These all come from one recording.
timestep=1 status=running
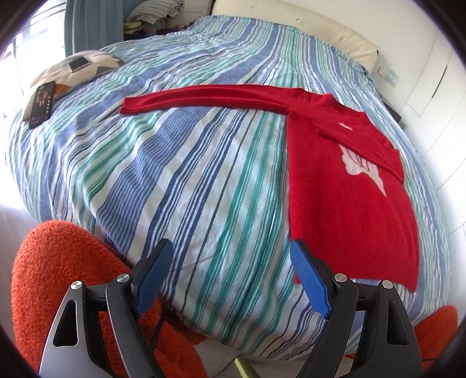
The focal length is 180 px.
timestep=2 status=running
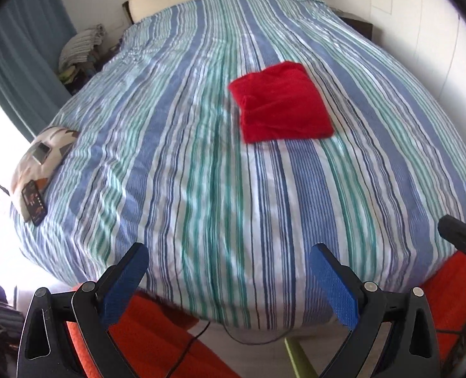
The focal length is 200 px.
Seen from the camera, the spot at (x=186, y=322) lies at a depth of 272 mm.
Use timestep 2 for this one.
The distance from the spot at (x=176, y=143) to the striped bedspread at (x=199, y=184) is 124 mm.
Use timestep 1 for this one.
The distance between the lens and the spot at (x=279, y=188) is 217 mm.
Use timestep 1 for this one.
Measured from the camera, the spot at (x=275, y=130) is 290 mm away.
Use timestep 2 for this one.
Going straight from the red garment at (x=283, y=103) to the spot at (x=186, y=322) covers 436 mm.
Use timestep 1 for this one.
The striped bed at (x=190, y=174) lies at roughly 205 mm from the camera.
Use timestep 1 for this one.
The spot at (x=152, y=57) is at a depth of 458 mm.
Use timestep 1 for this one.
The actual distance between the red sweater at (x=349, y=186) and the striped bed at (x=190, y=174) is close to 237 mm.
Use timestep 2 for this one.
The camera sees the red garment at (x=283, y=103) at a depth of 343 mm.
